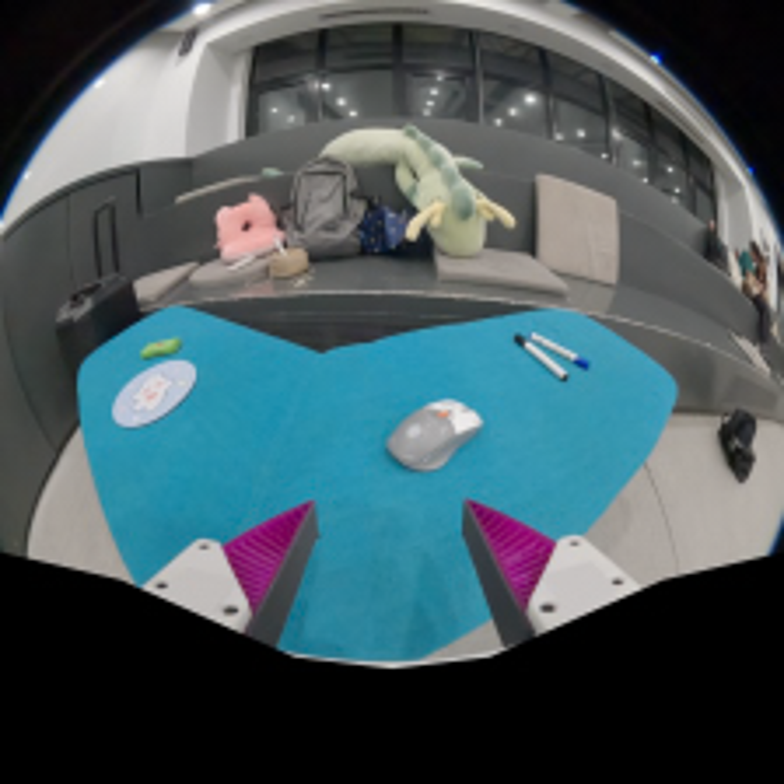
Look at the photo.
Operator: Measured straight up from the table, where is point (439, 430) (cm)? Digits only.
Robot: 3.4
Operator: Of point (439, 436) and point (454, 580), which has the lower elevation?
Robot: point (454, 580)
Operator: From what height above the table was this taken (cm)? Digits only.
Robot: 27.7
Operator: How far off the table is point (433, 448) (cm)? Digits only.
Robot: 2.4
